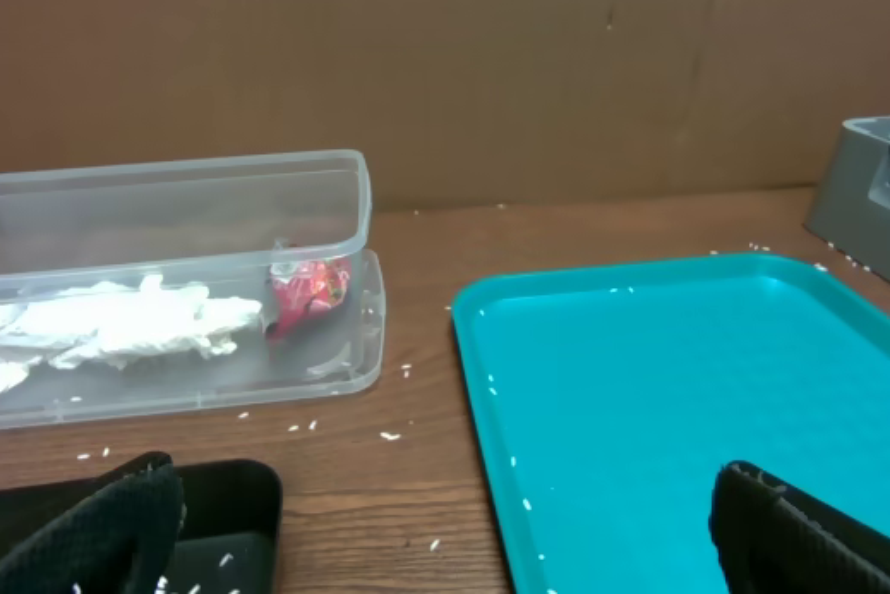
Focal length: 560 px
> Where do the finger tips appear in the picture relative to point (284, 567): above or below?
Above
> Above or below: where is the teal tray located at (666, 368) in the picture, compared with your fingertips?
Above
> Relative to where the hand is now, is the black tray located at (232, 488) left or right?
Left
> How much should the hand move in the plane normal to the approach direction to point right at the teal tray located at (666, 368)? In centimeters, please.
14.6cm to the right, 14.1cm down
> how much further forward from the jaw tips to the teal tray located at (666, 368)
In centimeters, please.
About 24.1cm
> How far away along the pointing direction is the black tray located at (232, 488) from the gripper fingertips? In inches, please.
About 4.7in
